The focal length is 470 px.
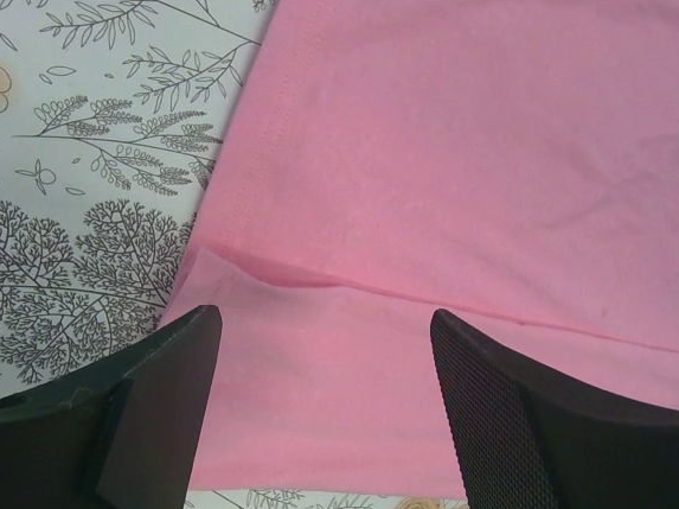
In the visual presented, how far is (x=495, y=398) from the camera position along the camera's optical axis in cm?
9.2

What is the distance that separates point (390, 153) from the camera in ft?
0.746

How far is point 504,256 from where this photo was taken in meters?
0.268

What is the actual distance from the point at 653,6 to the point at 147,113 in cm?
28.9

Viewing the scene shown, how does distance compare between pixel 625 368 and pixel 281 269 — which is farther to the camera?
pixel 625 368

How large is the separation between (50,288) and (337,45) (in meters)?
0.158

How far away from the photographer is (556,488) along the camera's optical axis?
0.221ft

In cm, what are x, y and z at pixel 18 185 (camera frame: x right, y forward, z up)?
(-12.1, 17.0, 2.6)

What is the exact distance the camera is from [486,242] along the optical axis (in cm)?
26.1

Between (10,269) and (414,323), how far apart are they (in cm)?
18.8

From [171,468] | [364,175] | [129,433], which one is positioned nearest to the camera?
[129,433]

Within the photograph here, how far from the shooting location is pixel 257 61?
195 mm

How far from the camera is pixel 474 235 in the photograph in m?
0.257

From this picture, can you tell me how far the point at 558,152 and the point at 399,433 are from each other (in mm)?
185

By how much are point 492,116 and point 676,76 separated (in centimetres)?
14.3

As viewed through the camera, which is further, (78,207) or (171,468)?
(78,207)

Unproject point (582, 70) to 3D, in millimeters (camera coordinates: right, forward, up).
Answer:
(136, 264, 103)

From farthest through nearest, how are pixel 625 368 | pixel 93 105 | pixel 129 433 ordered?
pixel 625 368 > pixel 93 105 > pixel 129 433

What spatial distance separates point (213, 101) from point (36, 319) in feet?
0.374

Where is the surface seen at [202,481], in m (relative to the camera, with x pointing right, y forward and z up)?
(-0.067, 0.221, -0.110)

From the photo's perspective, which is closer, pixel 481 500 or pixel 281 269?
pixel 481 500

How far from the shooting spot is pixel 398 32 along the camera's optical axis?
0.217 m

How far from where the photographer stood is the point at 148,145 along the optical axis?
0.607 feet
